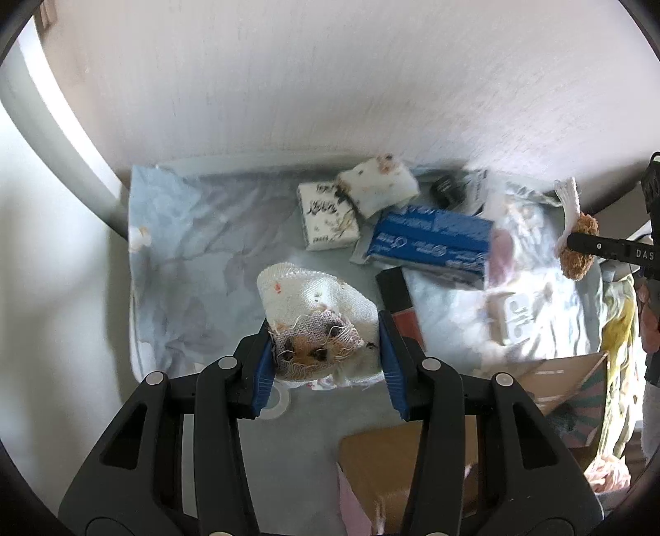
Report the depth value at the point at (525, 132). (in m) About 0.209 m
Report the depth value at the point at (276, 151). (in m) About 0.236 m
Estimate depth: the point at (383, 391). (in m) About 0.214 m
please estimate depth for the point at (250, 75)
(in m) About 0.149 m
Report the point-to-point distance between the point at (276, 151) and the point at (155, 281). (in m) About 0.174 m
